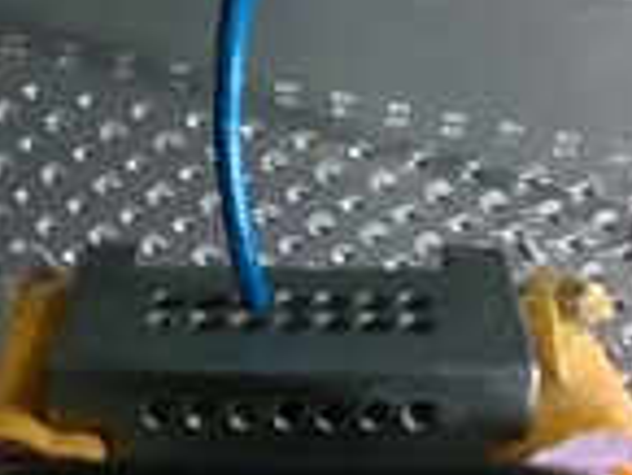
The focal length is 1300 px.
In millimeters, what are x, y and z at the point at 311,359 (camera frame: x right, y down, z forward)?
(0, 11, 119)

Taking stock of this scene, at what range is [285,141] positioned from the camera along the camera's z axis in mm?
469

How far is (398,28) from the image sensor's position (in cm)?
45.3

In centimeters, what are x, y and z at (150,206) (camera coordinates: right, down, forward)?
(-6.1, -1.1, 48.1)

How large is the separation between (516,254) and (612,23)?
3.50 inches

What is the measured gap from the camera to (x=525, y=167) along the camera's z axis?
18.30 inches

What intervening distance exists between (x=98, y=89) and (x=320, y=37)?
0.083m

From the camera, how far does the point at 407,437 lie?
0.121m

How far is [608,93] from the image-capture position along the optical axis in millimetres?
454

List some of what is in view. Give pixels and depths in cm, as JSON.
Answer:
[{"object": "black connector", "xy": [285, 346], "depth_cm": 12.0}]

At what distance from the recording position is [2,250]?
1.616 feet

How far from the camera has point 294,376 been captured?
0.118m

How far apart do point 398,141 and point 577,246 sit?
7.5 centimetres

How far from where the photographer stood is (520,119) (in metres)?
0.460
